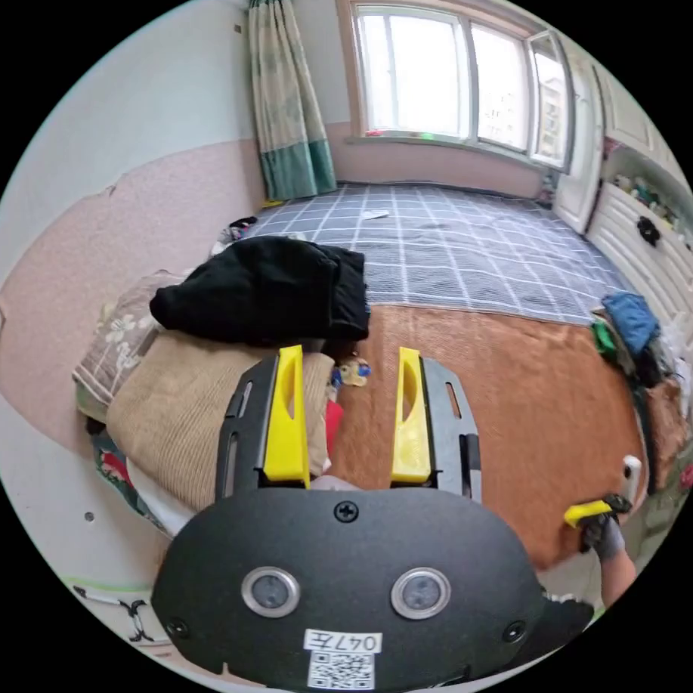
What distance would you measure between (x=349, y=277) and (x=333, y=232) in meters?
0.776

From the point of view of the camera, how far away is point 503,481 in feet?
1.086

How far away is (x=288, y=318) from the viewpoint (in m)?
0.423

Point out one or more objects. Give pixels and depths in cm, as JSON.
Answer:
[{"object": "small toy", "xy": [354, 371], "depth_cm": 54.1}, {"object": "orange mat", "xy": [528, 403], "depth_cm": 43.5}, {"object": "black sweatpants", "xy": [264, 289], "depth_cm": 43.5}, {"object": "grey checked sheet", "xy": [453, 245], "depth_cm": 94.1}]

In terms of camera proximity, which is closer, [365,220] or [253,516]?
[253,516]

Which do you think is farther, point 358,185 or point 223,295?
point 358,185

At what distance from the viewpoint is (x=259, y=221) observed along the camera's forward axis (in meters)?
1.407

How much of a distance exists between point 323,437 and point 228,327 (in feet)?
0.976

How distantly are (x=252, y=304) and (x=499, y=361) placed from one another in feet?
2.182

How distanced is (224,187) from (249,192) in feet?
1.163

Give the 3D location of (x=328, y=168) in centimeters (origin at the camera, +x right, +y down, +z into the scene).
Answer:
(-17.1, -162.7, 155.3)

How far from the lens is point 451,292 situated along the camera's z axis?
0.714 m

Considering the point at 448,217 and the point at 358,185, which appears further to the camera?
the point at 358,185

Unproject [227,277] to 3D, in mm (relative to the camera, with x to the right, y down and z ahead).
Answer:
(-277, -161, 439)

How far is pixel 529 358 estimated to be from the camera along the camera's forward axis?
519 mm

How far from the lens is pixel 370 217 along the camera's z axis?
1.211 metres

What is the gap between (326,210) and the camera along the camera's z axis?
137.7 cm

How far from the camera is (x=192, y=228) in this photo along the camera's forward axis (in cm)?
94.4
